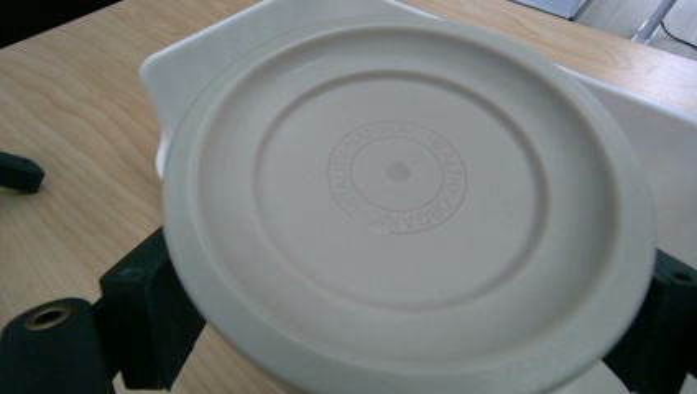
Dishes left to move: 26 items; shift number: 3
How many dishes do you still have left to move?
26 items
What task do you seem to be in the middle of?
I seem to be moving a round piece of dishware into or out of a white container.
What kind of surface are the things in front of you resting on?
They are on a table with a light wood-grain top.
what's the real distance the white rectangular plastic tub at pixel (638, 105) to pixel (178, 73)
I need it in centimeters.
20.3 cm.
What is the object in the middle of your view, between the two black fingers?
A round, pale grey-beige dish seen from its underside
